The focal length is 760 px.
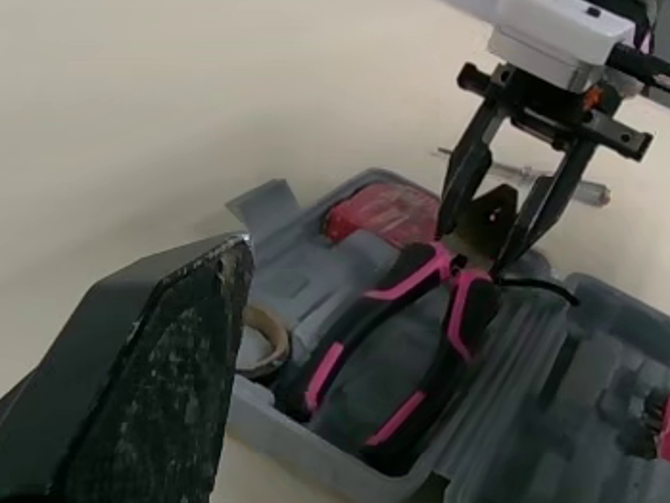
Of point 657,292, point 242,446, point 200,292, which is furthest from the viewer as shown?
point 657,292

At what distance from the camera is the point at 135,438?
0.229 feet

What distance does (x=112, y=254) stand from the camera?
13.70 inches

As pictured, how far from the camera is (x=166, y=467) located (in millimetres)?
77

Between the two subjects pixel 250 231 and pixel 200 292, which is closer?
pixel 200 292

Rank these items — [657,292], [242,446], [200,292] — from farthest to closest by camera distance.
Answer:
[657,292] > [242,446] > [200,292]

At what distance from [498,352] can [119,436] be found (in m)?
0.276

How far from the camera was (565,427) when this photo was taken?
0.984 feet

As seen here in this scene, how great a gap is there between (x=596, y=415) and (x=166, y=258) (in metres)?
0.264

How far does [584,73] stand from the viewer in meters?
0.301

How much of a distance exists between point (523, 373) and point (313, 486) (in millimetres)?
106

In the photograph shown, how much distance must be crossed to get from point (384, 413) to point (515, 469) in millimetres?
52

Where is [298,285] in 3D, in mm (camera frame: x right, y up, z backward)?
(-14, -14, -337)

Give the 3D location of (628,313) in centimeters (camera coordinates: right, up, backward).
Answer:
(15.1, -3.3, -37.6)

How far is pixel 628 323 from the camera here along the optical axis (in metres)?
0.372

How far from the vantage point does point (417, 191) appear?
42.3 centimetres

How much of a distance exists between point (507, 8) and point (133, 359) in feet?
0.873

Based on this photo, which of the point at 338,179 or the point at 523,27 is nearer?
the point at 523,27

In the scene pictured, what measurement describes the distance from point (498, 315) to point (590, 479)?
0.088 meters

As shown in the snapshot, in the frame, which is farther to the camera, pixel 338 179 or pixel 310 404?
pixel 338 179

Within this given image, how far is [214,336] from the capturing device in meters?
0.092

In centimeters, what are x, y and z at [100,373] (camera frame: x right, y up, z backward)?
(-1.9, -1.0, -6.7)

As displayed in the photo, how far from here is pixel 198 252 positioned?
0.302 ft
